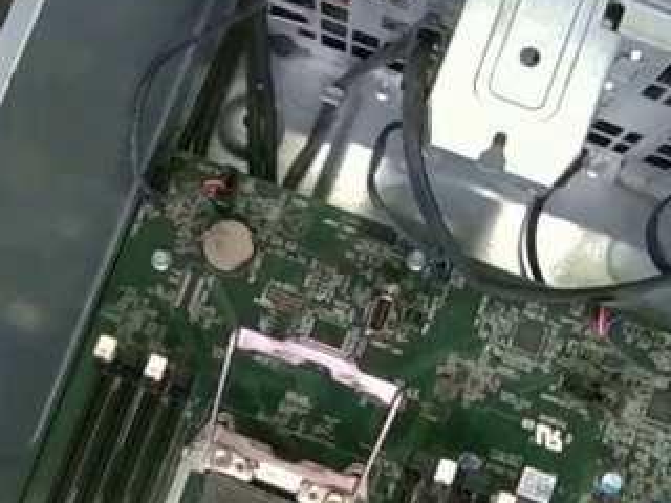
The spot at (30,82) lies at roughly 0.203 metres from the camera.
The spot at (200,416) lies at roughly 0.319 metres from the camera.
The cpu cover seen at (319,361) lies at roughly 0.320 metres from the camera.
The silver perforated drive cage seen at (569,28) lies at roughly 0.263 metres from the camera.
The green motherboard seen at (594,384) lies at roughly 0.322 metres from the camera.
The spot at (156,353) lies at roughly 0.323 metres from the camera.
